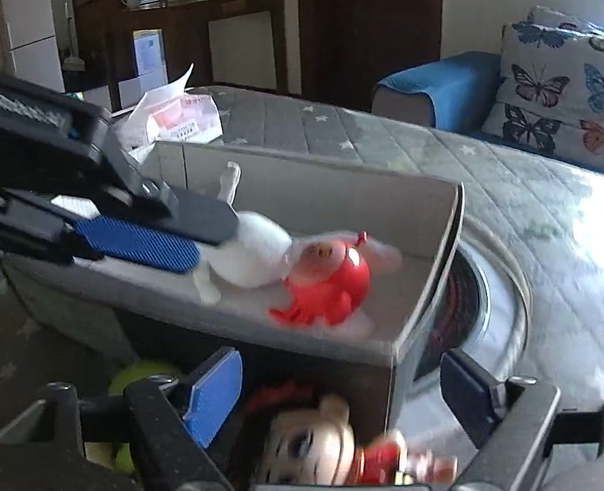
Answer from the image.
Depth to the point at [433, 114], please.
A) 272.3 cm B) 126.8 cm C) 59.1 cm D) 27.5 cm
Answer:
B
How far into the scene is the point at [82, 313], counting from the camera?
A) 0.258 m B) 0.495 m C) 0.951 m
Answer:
A
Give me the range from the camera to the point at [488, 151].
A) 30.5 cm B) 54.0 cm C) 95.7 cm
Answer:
B
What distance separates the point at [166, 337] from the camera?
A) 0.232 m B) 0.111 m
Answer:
A
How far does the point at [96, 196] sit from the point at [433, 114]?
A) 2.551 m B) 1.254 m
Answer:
B
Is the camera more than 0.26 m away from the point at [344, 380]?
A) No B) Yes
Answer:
A
